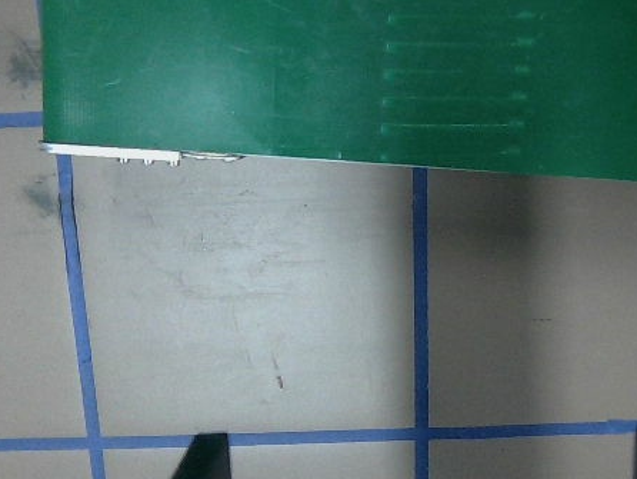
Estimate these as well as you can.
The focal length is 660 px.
Looking through the camera, point column 70, row 2 is about 37cm away.
In this image, the depth of point column 460, row 435 is roughly 49cm.
Straight-line distance, point column 90, row 290 to point column 20, row 5: 20cm.
